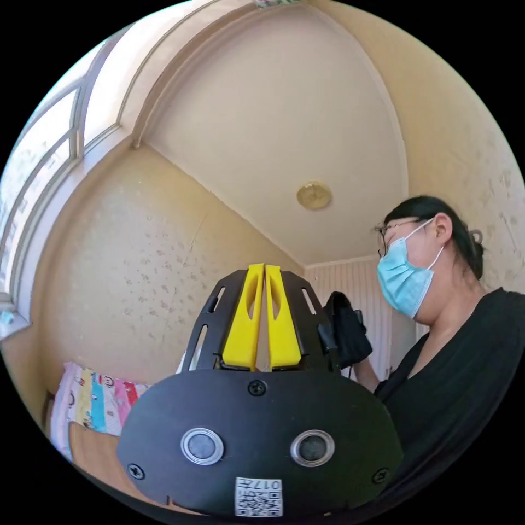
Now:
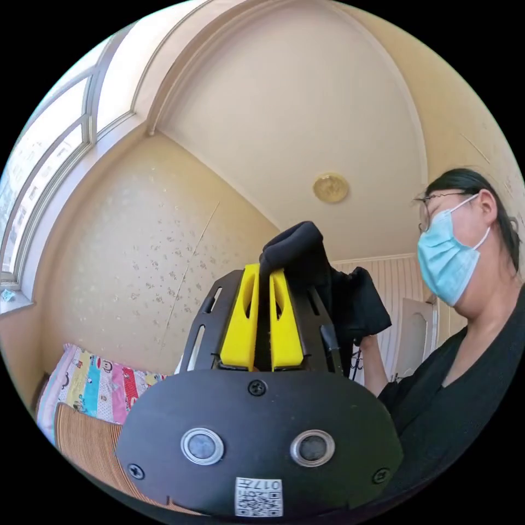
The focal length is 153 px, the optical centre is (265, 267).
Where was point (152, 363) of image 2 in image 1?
[151, 375]
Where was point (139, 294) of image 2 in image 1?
[133, 309]
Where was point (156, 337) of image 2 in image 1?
[153, 350]
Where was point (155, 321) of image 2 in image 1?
[150, 335]
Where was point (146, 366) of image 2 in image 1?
[146, 378]
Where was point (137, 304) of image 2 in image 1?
[132, 319]
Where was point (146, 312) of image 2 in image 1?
[142, 327]
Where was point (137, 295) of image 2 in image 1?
[131, 310]
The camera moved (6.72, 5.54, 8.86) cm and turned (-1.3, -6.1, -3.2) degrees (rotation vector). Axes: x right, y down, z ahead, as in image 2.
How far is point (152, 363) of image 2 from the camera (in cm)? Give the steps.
In image 1: (151, 375)
Lens distortion: too large to triangulate
Depth ≈ 130.8 cm
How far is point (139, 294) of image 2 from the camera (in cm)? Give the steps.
In image 1: (133, 309)
Lens distortion: too large to triangulate
Depth ≈ 136.0 cm
